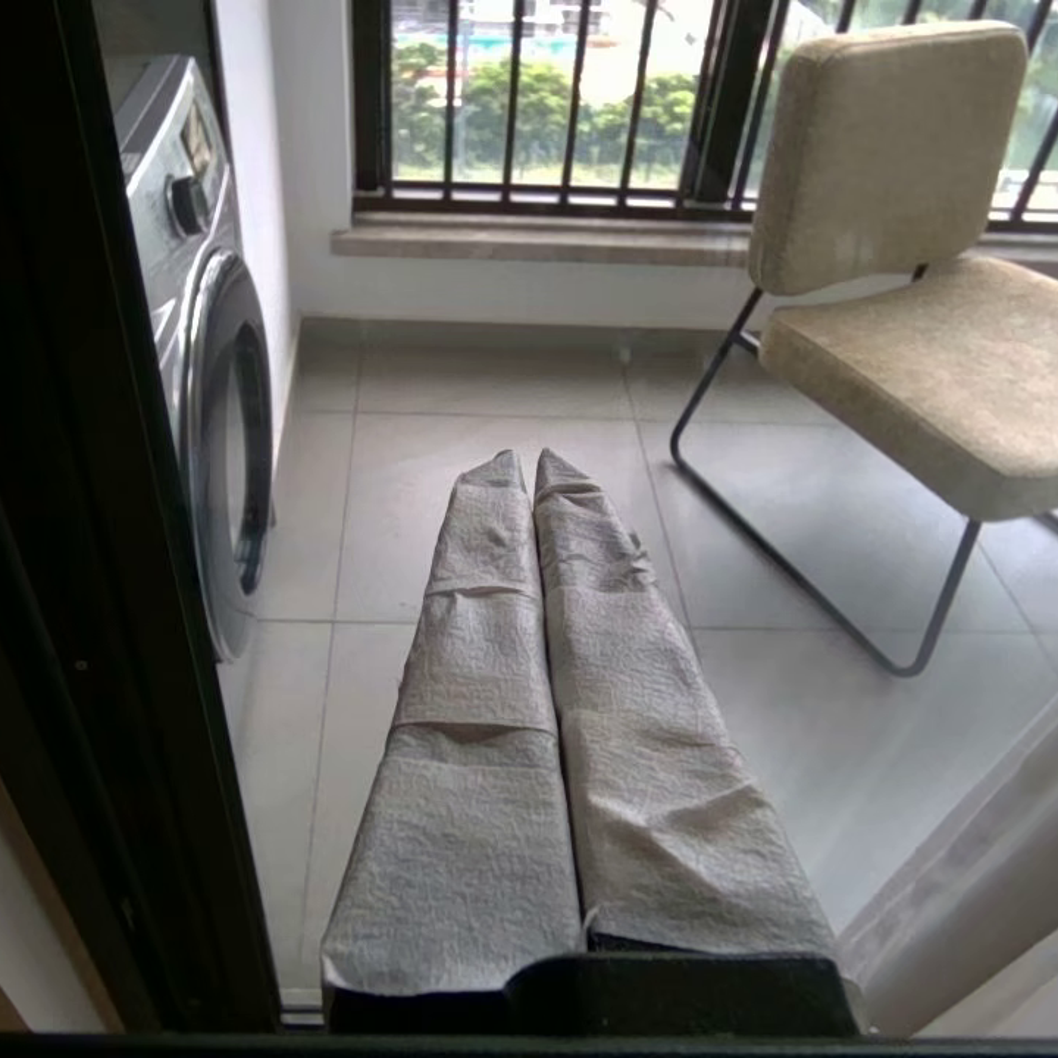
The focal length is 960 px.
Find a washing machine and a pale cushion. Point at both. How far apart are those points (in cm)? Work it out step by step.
Washing machine: at (174, 159), depth ≈ 93.4 cm
Pale cushion: at (1016, 387), depth ≈ 141.3 cm
Gap across the image ≈ 112.6 cm
Depth gap = 141.3 − 93.4 = 47.9 cm
Total distance = √(gap across the image² + depth gap²) = √(112.6² + 47.9²) = 122.4 cm
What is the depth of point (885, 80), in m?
1.44
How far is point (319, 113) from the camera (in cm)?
176.8
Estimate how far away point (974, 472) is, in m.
1.26
